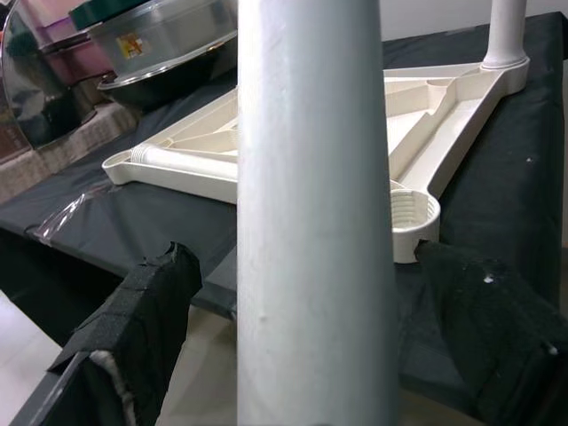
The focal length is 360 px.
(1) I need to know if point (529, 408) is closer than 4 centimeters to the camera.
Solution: no
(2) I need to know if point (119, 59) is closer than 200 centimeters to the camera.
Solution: yes
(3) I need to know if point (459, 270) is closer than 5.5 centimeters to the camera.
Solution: no
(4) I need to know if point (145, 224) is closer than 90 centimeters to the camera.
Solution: yes
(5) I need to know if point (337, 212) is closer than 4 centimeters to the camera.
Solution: no
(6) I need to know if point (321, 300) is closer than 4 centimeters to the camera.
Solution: no
